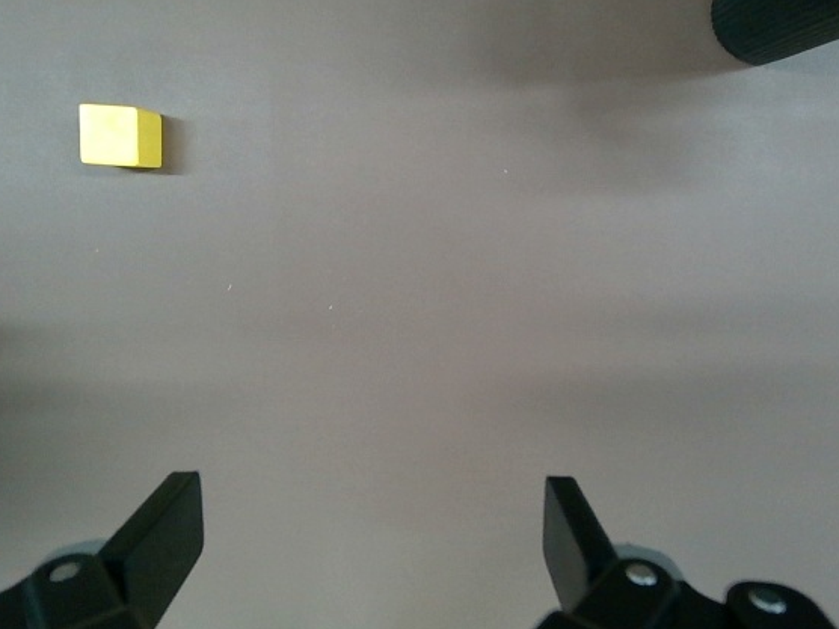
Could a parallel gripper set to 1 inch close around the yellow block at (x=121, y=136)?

nope

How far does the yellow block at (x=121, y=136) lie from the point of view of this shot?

Estimated at 19.1 inches.

